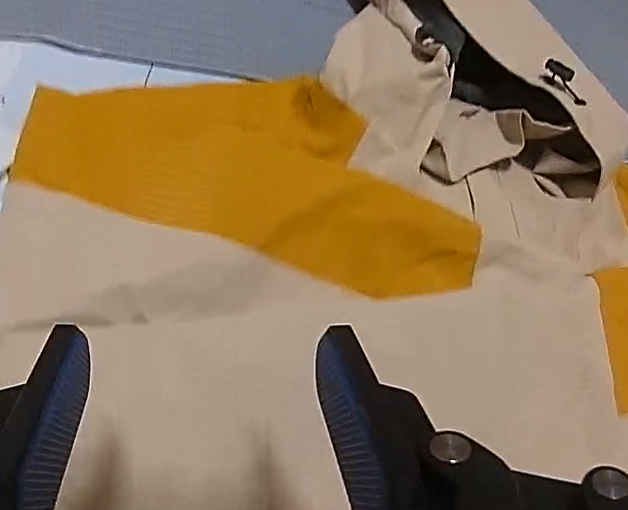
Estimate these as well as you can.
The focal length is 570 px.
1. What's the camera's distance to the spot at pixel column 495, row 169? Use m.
roughly 0.38m
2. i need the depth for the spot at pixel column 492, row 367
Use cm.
roughly 30cm
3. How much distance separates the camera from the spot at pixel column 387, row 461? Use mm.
roughly 85mm
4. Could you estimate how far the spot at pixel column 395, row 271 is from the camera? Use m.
roughly 0.30m
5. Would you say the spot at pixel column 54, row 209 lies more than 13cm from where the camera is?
yes
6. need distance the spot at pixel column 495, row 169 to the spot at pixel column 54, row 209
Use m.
roughly 0.29m
